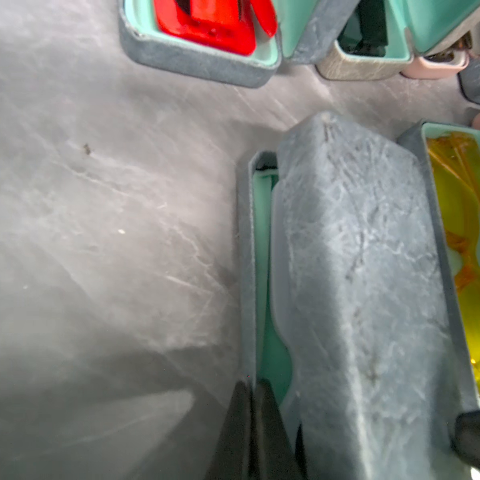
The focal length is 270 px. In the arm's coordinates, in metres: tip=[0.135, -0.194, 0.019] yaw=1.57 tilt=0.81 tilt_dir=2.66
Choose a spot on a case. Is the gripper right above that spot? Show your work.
Case: at (311, 21)
Spot straight below the gripper: (261, 391)
Offset right in the image ~ 0.004 m
Offset up in the image ~ 0.120 m
Image right, in the arm's axes = (cos(yaw), sin(yaw)) = (cos(1.57), sin(1.57)) = (0.001, 1.000)
Image up, in the arm's axes = (-sin(yaw), cos(yaw)) = (-1.000, 0.001)
Move = offset right * image right + offset up * image up = 0.004 * (0.001, 1.000) + 0.120 * (-1.000, 0.001) = (-0.120, 0.004) m
Goal = tip + move = (0.135, -0.194) + (-0.120, 0.004) = (0.015, -0.190) m
Length of the move = sqrt((-0.120)**2 + 0.004**2) = 0.120 m
Lined up (within 0.02 m)? 0.120 >= 0.02, so no
